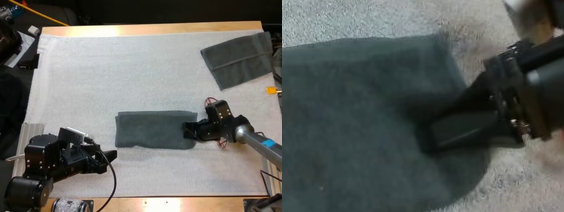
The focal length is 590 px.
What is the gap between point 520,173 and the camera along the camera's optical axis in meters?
0.48

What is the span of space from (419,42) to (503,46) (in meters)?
0.09

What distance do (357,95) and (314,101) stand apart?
35 mm

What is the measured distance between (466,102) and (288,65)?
124 mm

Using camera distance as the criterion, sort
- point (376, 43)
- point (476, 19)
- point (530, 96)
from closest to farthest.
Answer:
point (530, 96) < point (376, 43) < point (476, 19)

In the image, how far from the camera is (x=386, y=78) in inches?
17.50

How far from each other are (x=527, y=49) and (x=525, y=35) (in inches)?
2.25

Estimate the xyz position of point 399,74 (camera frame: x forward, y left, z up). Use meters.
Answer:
(0.454, 0.018, 0.024)

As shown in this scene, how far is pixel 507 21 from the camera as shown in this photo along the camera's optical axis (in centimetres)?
56.2

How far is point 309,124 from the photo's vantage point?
38.9cm

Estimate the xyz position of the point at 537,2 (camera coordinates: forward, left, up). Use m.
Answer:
(0.442, -0.082, 0.073)

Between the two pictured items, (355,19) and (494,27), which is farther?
(494,27)

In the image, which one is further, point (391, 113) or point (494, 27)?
point (494, 27)

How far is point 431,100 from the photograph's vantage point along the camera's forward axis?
18.09 inches

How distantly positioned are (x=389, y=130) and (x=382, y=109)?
1.7 centimetres

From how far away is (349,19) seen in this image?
461 millimetres

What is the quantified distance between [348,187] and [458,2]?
22.4cm

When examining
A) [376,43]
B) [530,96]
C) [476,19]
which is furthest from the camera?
[476,19]

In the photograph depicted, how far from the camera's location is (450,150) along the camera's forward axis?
428 millimetres

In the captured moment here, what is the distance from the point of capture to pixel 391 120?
1.408ft

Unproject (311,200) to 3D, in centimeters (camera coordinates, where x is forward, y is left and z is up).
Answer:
(36.5, 6.9, -5.8)

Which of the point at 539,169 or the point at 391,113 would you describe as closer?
the point at 391,113

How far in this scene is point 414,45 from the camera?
48.0 cm
